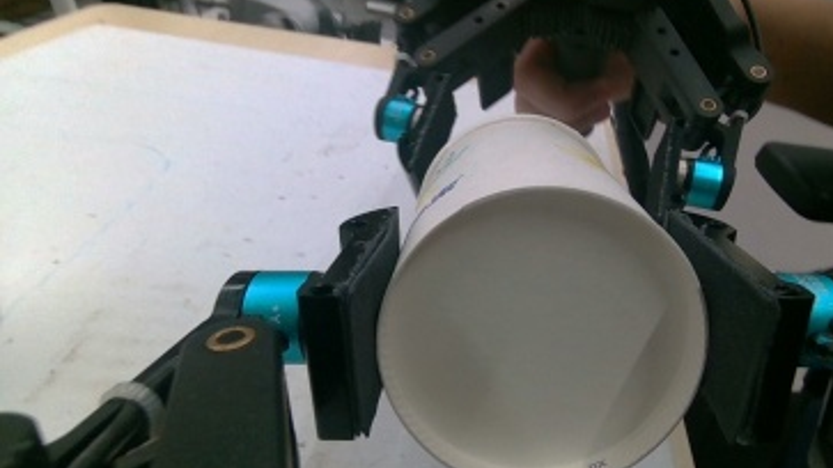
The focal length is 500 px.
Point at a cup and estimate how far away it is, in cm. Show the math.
Location: (542, 320)
Opposite edges: (405, 423), (646, 214)
Size in pixels = √((646 - 405)² + (423 - 214)²) = 319 px
Physical size ≈ 5.2 cm
Depth = focal length · physical size / size in pixels = 500 · 5.2 / 319 = 8.2 cm
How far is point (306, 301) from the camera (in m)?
0.074
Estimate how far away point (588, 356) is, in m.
0.081
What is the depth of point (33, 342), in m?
0.214
